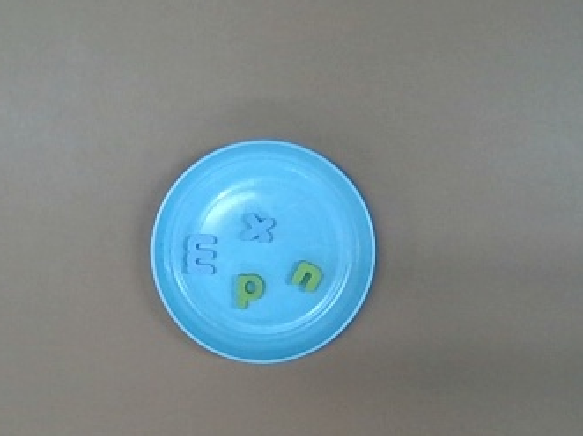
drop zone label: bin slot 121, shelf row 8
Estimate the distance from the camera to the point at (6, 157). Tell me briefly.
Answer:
It's about 614 mm away.
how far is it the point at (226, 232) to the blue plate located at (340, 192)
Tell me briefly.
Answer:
Best guess: 109 mm.
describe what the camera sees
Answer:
A top-down view of a round dish on a plain brownish surface, holding four small letter shapes, two green and two pale bluish-purple.
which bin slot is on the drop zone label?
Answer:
The label says bin slot 121.
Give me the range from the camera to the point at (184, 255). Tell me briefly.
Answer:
Maybe 622 mm.
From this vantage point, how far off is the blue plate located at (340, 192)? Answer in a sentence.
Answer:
The camera is 619 mm from the blue plate located at (340, 192).
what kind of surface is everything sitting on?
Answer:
plain brownish-grey flat surface
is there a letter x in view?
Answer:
Yes, there's a pale bluish-purple x.
